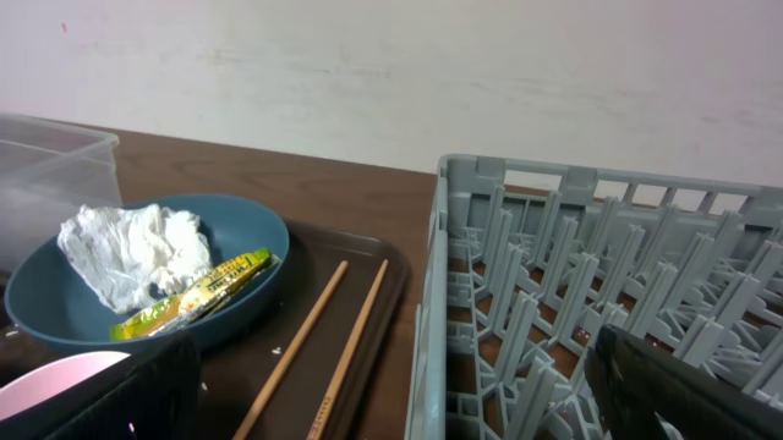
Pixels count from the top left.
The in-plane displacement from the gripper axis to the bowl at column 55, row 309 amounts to 25.2 cm left and 11.5 cm down.
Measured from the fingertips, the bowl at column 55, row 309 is 32.4 cm away.
